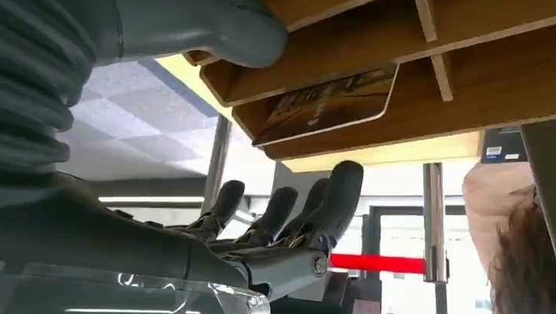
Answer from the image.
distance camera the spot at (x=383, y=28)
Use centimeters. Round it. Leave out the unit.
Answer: 12
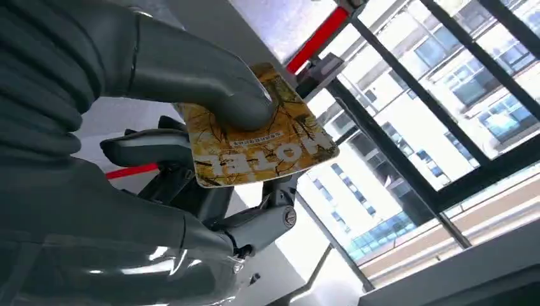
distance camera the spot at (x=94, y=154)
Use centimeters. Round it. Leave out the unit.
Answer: 216
